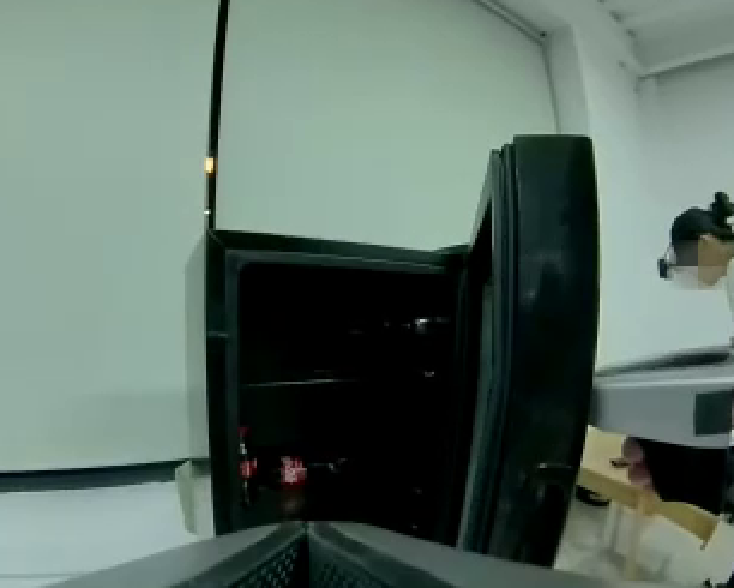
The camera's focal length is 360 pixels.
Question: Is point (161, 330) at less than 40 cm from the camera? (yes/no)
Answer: No

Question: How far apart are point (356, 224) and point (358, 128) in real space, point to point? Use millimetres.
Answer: 346 mm

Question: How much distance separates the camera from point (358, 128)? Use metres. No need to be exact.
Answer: 1.25 m

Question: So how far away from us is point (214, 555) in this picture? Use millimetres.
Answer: 68 mm

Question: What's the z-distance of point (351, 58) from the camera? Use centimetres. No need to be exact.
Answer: 124 cm

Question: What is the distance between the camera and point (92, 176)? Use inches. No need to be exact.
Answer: 32 in

